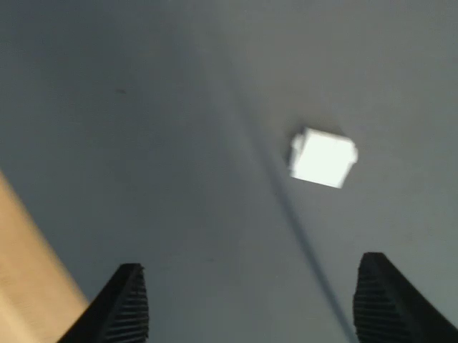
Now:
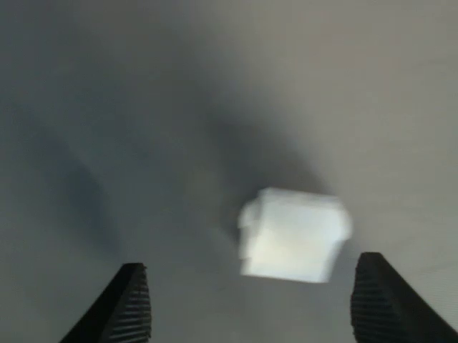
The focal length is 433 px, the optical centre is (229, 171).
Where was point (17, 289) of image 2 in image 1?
[150, 182]
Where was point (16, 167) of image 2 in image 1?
[165, 104]
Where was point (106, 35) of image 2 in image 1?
[228, 32]
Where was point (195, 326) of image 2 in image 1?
[253, 219]
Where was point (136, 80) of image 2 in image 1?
[241, 58]
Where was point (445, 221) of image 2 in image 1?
[416, 162]
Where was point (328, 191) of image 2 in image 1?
[345, 136]
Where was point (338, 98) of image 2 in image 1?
[355, 78]
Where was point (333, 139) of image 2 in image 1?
[351, 103]
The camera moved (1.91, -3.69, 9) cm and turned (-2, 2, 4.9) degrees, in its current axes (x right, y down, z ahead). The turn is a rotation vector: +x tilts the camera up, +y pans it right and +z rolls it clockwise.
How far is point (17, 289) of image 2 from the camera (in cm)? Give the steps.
Same point in image 1: (150, 182)
Lens distortion: small
Without the rotation = (150, 182) rotated by (2, -2, -4.9) degrees = (135, 174)
Parallax in x = 135 - 17 = 118 px
Pixels from centre = 135 - 229 = -94 px
Depth = (focal length × move right - pixels from centre × move ahead) / parallax = (433 × 1.91 - (-94) × 9) / 118 = (827.03 - (-846)) / 118 = 1673.03 / 118 = 14.2 cm
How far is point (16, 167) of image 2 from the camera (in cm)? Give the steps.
Same point in image 1: (165, 104)
Lens distortion: small
Without the rotation = (165, 104) rotated by (2, -2, -4.9) degrees = (143, 94)
Parallax in x = 143 - 16 = 127 px
Pixels from centre = 143 - 229 = -86 px
Depth = (focal length × move right - pixels from centre × move ahead) / parallax = (433 × 1.91 - (-86) × 9) / 127 = (827.03 - (-774)) / 127 = 1601.03 / 127 = 12.6 cm
